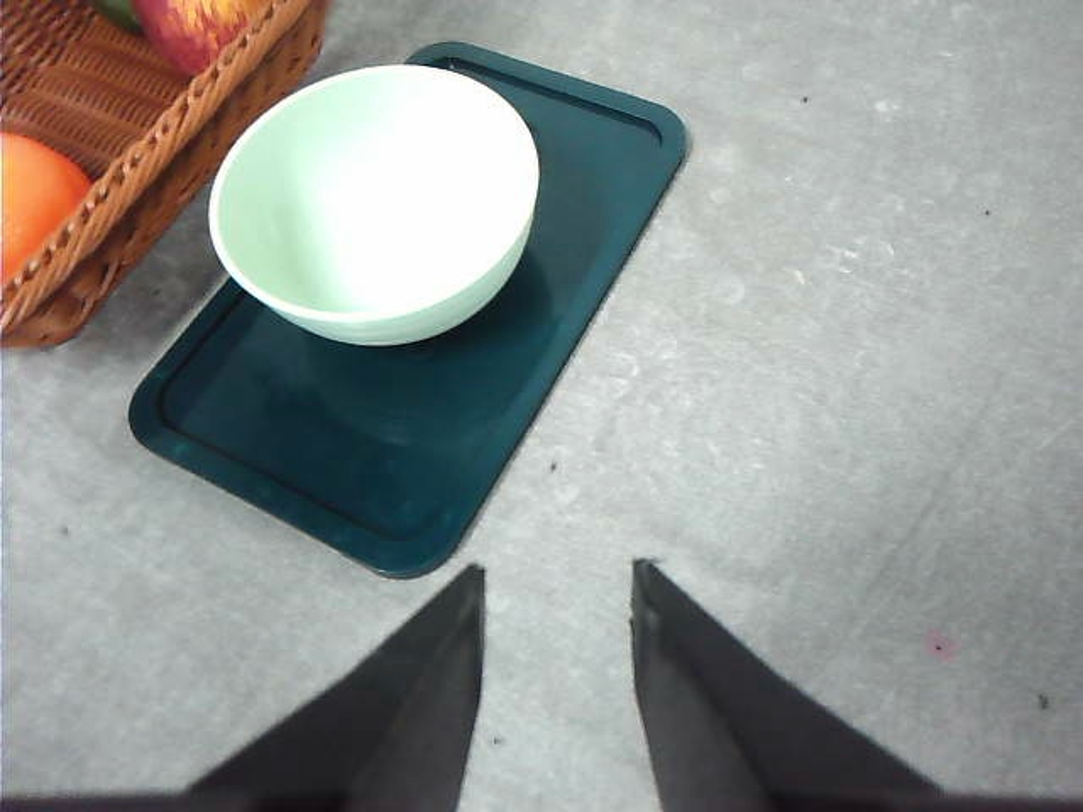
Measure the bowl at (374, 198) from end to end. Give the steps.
Actual size ~ 12.8 cm
Endpoints: (217, 176), (528, 228)
Size in the image = sqrt((528 - 217)**2 + (228 - 176)**2) = 315 px
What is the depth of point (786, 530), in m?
0.302
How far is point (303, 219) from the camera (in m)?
0.345
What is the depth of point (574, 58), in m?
0.424
